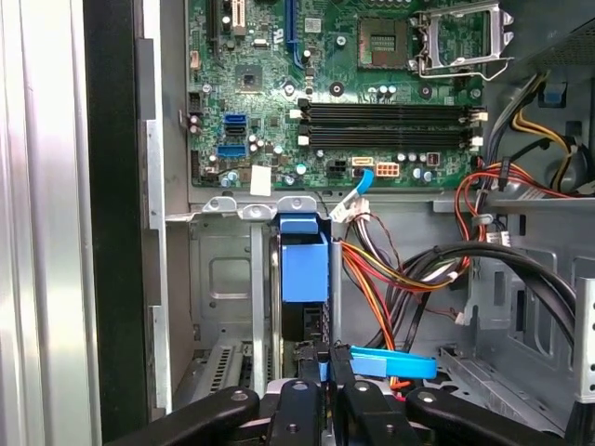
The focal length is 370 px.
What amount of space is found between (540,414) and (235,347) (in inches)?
8.75

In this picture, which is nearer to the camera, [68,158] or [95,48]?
[95,48]

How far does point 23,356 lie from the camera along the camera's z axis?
31.6cm

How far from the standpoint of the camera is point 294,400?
105mm

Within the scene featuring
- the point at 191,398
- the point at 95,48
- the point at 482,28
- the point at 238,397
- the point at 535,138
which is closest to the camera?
the point at 238,397

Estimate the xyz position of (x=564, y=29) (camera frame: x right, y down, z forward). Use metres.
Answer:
(0.173, -0.129, 0.236)

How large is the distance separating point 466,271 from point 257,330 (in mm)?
218

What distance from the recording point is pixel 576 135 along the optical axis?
1.082 ft

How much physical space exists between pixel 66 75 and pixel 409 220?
31.8 centimetres

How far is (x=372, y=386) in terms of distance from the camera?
0.115m

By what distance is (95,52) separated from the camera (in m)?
0.140

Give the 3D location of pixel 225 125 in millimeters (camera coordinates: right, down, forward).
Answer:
(-58, -83, 299)

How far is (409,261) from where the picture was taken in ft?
0.936

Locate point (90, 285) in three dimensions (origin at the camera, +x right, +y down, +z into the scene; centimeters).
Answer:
(-18.0, 5.1, 31.7)

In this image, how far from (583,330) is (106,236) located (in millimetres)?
219

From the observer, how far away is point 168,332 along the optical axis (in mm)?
157

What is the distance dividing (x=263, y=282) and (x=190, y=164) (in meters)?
0.168

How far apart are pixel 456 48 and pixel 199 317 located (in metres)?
0.319

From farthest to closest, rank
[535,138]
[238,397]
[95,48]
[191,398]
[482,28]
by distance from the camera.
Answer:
[535,138], [482,28], [191,398], [95,48], [238,397]

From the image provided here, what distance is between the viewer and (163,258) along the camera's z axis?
0.154 m

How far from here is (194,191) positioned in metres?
0.305

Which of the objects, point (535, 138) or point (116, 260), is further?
point (535, 138)
